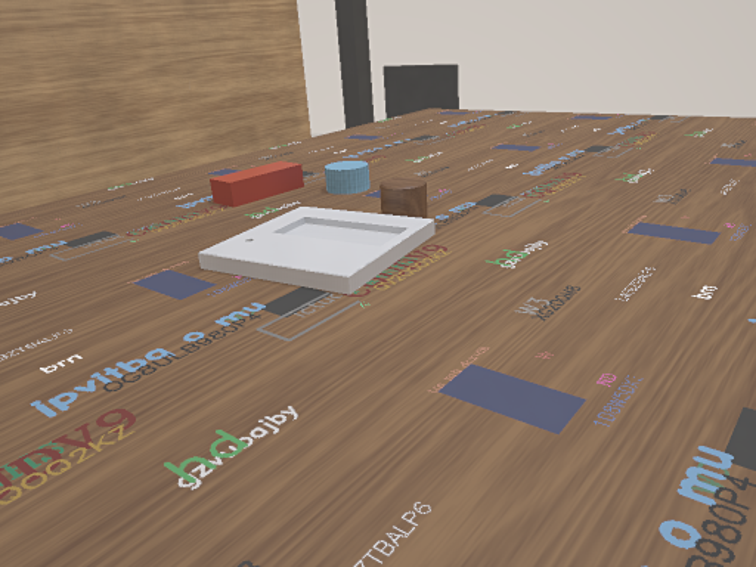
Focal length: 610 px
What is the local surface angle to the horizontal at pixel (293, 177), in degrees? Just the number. 90
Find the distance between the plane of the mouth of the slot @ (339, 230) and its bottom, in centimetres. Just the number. 0.4
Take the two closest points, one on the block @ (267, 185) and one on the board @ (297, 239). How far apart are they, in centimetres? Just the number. 6.5
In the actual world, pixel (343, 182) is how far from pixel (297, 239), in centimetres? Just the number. 12.3
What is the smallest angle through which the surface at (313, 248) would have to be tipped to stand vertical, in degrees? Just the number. 90
